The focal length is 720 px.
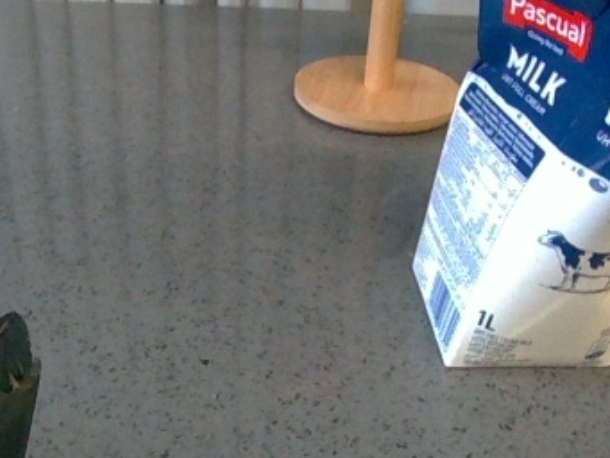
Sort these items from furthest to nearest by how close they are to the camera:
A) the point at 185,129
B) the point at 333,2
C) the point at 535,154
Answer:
the point at 333,2 → the point at 185,129 → the point at 535,154

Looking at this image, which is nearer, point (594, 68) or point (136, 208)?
point (594, 68)

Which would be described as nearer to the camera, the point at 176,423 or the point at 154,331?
the point at 176,423

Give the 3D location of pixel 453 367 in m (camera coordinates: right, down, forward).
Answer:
(0.062, 0.058, 0.310)

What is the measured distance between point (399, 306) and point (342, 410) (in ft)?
0.24

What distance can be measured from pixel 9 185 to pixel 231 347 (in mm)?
192

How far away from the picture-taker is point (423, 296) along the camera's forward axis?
1.146 ft

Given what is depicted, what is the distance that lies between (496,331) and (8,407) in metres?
0.23

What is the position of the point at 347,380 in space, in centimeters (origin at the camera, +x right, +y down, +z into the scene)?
(1.7, 6.2, 30.0)

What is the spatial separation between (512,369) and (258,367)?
0.11 meters

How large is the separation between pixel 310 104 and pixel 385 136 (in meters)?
0.06

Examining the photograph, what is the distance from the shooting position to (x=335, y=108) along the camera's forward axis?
506mm

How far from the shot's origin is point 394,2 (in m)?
0.50

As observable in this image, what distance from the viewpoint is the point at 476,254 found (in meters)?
0.29

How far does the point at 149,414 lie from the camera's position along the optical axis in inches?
10.90

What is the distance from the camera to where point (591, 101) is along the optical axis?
238 millimetres

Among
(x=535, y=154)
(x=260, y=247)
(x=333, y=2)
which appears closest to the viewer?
(x=535, y=154)

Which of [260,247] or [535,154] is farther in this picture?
[260,247]

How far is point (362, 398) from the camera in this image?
292 mm

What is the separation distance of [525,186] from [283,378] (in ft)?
0.40

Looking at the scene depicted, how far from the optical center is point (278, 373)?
301mm

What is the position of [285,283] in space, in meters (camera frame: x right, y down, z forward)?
(-0.010, 0.026, 0.353)

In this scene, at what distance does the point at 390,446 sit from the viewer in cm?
27.3
